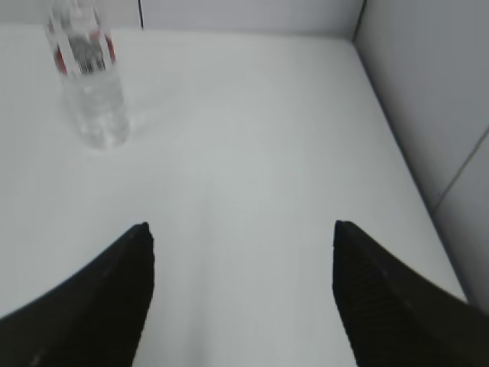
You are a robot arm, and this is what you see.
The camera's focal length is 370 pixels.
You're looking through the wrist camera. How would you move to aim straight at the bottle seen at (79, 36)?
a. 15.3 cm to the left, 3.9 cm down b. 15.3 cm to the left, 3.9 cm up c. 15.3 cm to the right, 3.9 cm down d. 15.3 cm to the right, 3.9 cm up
b
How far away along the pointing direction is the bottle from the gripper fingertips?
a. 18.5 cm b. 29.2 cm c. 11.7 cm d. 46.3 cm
b
